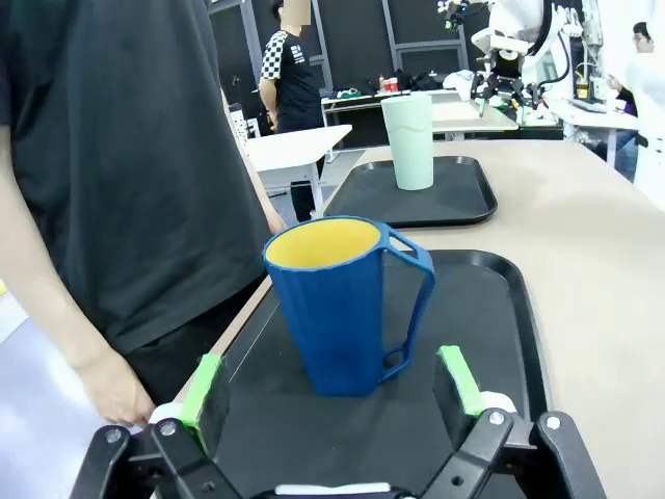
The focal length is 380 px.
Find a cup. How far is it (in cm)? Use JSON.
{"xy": [326, 285], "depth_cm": 21.0}
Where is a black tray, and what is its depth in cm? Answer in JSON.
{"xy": [460, 198], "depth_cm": 56.7}
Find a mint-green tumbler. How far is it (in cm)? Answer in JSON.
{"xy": [407, 113], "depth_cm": 57.4}
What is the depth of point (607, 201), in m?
0.49
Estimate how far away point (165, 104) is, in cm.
38.0
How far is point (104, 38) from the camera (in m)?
0.30
